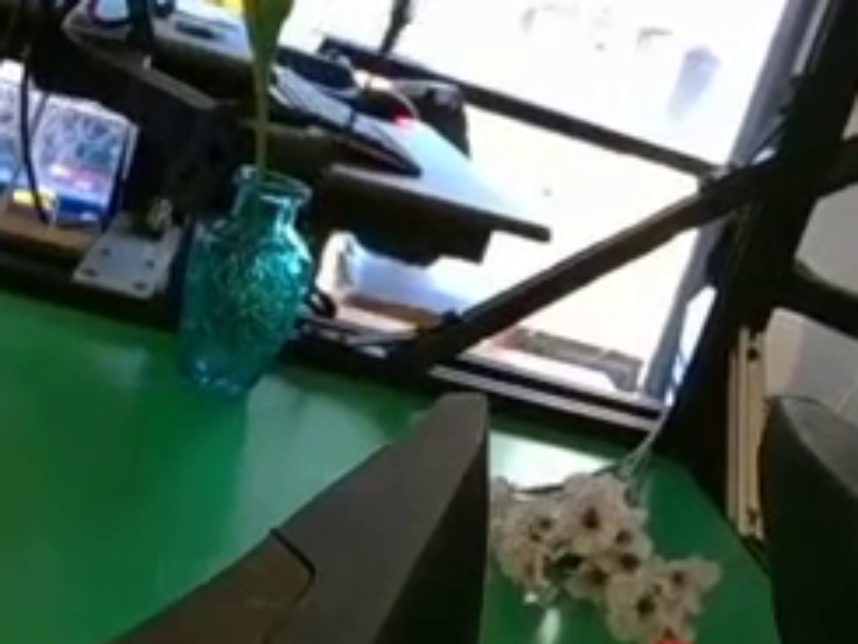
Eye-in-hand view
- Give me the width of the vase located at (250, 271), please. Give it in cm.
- about 7.7 cm
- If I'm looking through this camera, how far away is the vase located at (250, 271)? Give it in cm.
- about 70.7 cm
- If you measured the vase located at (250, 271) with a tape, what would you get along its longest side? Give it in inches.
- about 5.6 in
